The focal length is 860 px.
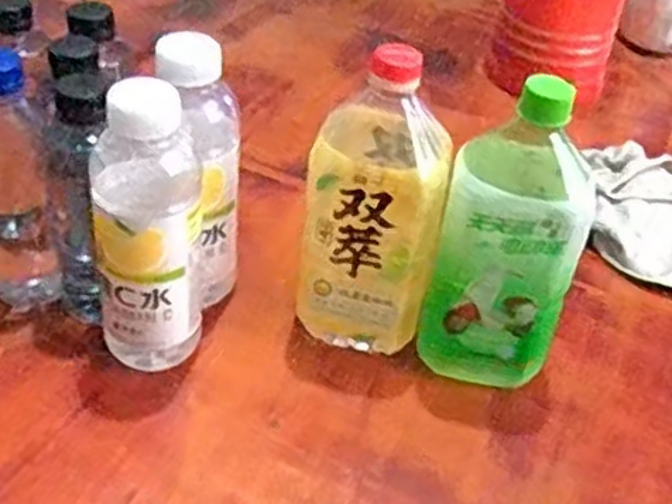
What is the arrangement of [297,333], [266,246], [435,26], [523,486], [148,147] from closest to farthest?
[148,147] < [523,486] < [297,333] < [266,246] < [435,26]

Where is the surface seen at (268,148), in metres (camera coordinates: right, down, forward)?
(-0.064, -0.098, 0.825)

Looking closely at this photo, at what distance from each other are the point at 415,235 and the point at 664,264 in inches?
10.84

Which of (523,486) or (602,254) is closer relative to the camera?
(523,486)

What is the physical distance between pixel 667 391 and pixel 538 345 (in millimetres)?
114

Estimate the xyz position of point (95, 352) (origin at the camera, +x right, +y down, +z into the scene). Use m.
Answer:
(-0.166, 0.069, 0.597)

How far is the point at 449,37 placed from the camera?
1041 millimetres

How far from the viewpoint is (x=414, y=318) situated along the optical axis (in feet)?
1.988

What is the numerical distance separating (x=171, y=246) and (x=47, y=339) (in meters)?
0.143

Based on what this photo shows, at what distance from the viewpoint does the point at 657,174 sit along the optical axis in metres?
0.773

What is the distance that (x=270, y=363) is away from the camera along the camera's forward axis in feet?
1.971

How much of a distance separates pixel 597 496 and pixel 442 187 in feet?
0.718

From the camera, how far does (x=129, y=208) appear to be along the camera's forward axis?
0.515 m

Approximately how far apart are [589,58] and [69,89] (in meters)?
0.580

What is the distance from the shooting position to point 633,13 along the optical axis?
3.396ft

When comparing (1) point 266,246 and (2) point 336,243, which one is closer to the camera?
(2) point 336,243

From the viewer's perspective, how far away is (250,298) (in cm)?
65.2

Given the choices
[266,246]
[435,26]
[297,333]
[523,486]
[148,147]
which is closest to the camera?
[148,147]

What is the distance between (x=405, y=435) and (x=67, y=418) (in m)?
0.218

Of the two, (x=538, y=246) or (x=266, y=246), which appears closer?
(x=538, y=246)

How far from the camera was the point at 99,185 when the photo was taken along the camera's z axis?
0.514m

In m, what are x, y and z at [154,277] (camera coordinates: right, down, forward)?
(-0.112, 0.016, 0.533)

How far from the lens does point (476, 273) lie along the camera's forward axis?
1.778 ft
